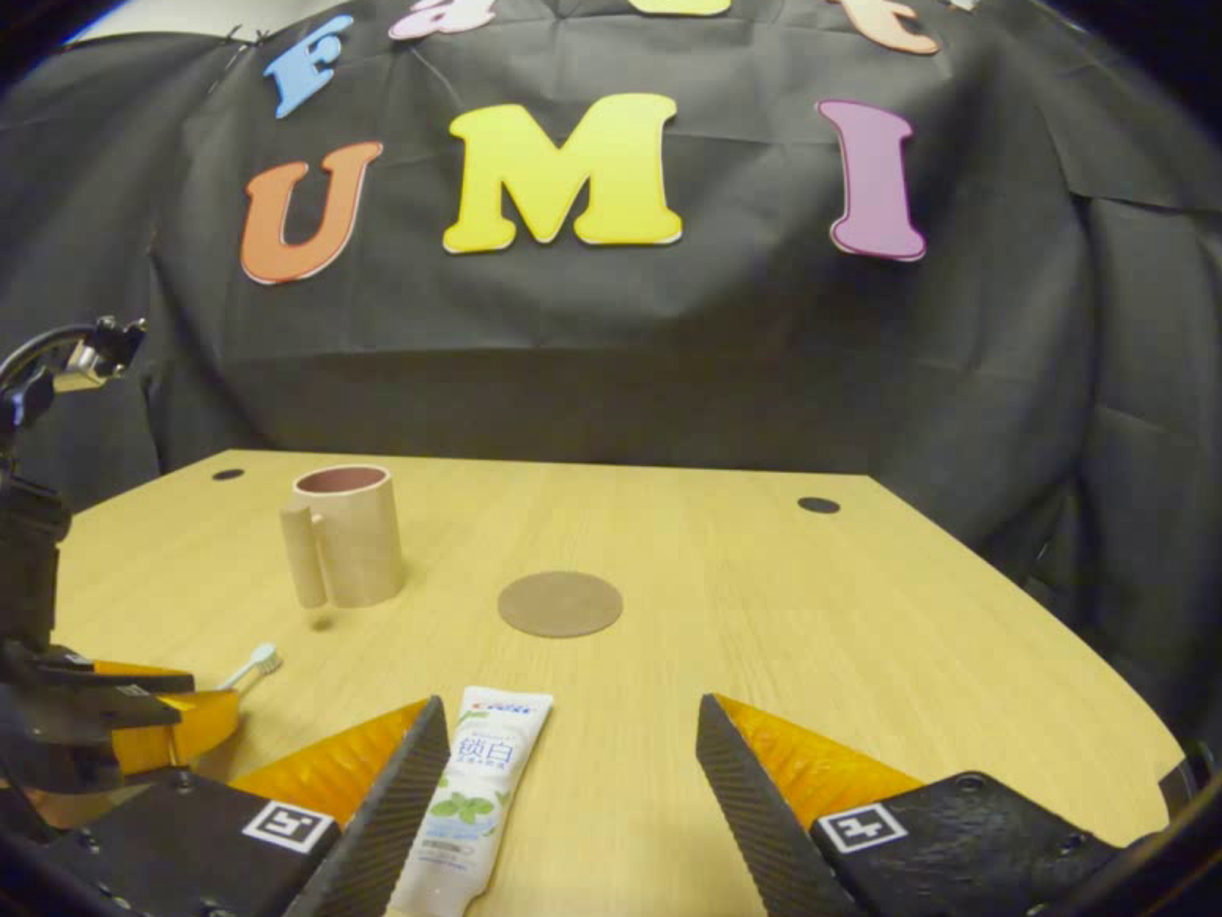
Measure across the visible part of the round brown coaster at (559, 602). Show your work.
Actual size: about 9.4 cm
Opposite edges: (498, 605), (622, 605)
Size in pixels = 622 - 498 = 124 px
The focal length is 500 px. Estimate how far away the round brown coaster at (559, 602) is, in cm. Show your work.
Depth = focal length * actual size / size in pixels = 500 * 9.4 / 124 = 37.9 cm
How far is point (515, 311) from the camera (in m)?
0.70
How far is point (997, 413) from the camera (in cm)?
56.1
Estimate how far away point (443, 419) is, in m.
0.77
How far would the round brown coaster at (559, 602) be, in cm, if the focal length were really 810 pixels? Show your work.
Depth = focal length * actual size / size in pixels = 810 * 9.4 / 124 = 61.4 cm
